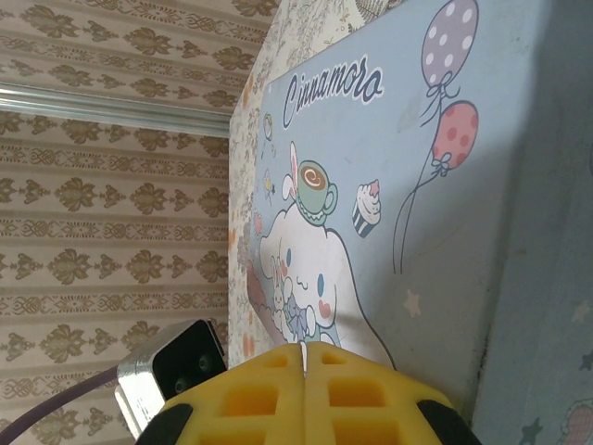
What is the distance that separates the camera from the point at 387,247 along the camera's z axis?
0.297ft

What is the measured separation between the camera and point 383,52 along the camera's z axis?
0.10m

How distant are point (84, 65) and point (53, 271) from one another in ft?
1.25

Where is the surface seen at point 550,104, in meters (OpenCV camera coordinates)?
(0.042, -0.020, 0.060)

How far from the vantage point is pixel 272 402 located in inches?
2.82

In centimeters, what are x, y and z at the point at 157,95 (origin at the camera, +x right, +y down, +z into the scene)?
(-28.9, -25.9, 73.2)

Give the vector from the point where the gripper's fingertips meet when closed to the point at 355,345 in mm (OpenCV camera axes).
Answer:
(15, -1, 9)

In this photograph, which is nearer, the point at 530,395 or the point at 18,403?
the point at 530,395

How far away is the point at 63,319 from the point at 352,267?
0.74 meters

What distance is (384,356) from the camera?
3.54 inches

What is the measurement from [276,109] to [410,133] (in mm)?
102

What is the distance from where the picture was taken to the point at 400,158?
0.09 metres

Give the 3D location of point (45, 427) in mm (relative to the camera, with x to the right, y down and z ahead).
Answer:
(-446, 362, 631)

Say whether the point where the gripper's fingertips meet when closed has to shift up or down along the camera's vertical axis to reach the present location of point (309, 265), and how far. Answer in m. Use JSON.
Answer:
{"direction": "up", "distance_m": 0.020}

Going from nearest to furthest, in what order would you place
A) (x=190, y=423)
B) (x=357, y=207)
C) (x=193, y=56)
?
(x=190, y=423), (x=357, y=207), (x=193, y=56)

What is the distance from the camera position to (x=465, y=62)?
7.0 centimetres

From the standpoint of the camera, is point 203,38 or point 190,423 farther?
point 203,38

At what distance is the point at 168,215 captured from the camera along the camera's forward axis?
76.7cm

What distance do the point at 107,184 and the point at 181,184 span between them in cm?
14.4

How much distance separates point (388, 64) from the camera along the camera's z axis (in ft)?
0.31

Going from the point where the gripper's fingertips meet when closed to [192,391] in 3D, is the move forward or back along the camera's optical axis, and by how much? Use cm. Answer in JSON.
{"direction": "back", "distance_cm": 2.5}

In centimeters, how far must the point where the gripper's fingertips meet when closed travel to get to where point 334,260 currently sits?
3.5

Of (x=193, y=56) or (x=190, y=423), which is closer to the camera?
(x=190, y=423)

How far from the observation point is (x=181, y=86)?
0.70 meters

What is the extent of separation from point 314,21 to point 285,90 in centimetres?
21.8

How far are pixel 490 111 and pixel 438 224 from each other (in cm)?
2.3

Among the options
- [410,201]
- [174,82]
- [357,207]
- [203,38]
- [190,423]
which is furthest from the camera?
[174,82]
